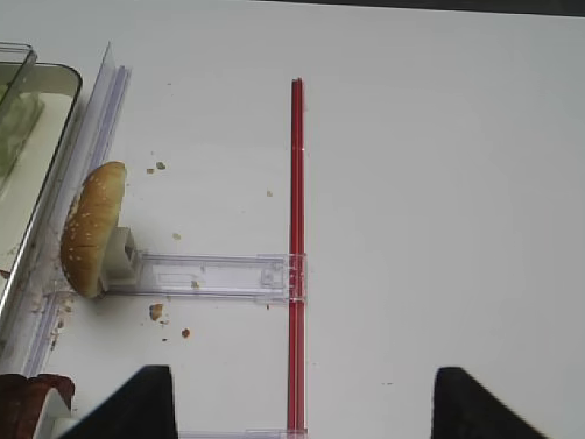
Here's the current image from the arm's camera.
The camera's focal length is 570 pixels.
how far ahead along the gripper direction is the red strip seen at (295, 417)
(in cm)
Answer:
18.8 cm.
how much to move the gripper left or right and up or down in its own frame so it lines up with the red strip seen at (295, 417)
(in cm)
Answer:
0.5 cm left, 14.7 cm down.
